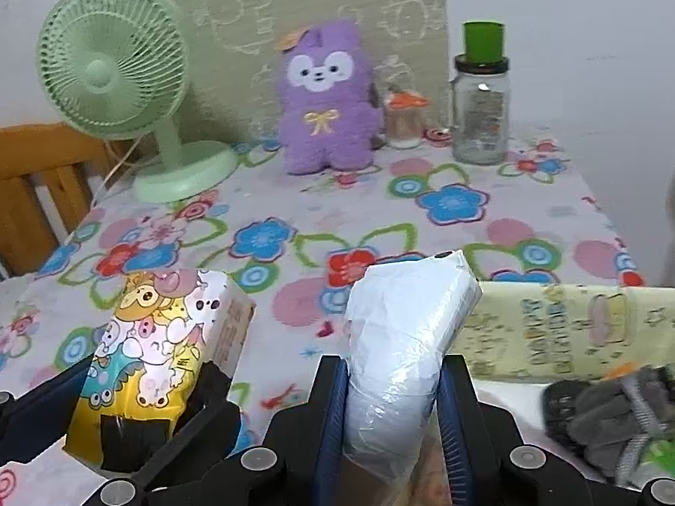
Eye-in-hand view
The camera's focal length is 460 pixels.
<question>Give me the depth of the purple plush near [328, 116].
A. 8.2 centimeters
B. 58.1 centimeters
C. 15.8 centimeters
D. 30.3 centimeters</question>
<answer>B</answer>
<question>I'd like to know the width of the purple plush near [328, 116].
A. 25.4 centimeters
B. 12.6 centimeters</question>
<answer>B</answer>
